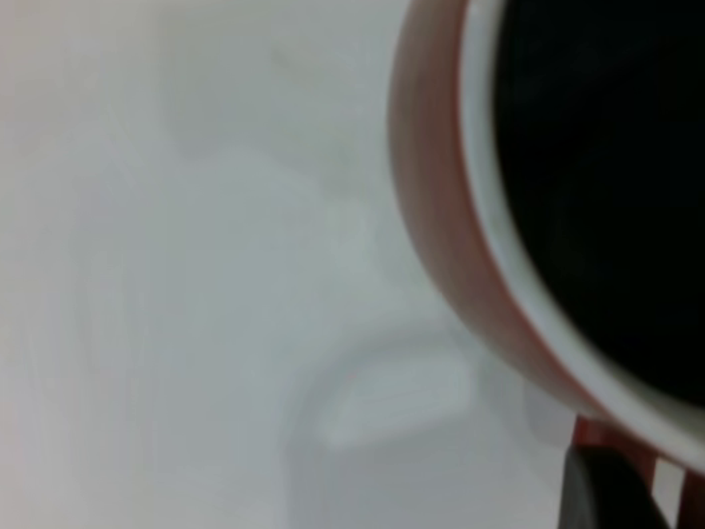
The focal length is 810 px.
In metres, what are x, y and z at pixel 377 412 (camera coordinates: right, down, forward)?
(0.006, 0.034, 0.185)

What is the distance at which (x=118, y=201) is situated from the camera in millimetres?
181

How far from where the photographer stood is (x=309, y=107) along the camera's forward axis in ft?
0.582

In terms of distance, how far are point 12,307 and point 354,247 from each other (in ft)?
0.259

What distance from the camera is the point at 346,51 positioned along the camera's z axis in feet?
0.576

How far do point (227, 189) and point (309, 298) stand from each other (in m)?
0.030

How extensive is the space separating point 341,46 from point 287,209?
0.121 feet

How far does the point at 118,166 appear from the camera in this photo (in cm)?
18.0

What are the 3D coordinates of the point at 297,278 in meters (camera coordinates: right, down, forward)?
(-0.012, 0.003, 0.182)

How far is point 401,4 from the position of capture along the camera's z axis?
174mm

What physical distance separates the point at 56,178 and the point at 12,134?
0.044 ft

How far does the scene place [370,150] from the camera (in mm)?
178

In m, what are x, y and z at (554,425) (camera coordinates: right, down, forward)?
(0.046, 0.037, 0.184)

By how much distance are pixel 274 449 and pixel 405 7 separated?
0.103 metres

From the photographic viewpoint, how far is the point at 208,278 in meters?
0.183

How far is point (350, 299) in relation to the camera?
182 millimetres

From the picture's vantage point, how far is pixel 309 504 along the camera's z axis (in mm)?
189
